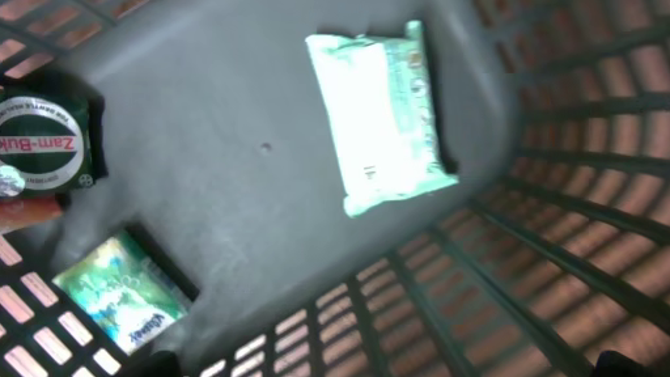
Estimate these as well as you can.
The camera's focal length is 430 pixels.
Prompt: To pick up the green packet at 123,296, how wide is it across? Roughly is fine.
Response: 7 cm

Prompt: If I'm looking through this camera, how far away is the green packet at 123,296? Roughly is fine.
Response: 29 cm

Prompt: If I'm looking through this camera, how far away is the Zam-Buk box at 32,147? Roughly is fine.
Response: 26 cm

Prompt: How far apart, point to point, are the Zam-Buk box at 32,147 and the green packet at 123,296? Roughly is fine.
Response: 11 cm

